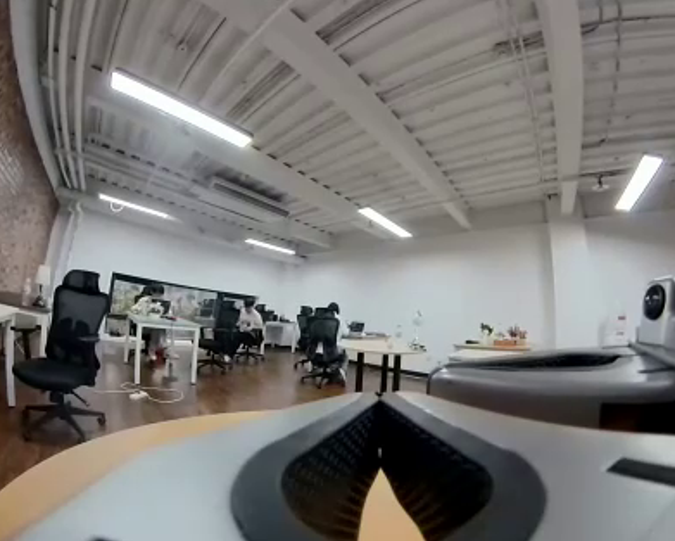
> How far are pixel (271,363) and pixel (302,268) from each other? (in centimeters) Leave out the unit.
205
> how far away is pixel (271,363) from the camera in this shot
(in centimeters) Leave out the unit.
406
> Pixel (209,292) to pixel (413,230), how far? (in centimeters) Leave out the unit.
375
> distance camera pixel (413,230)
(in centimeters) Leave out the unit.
441
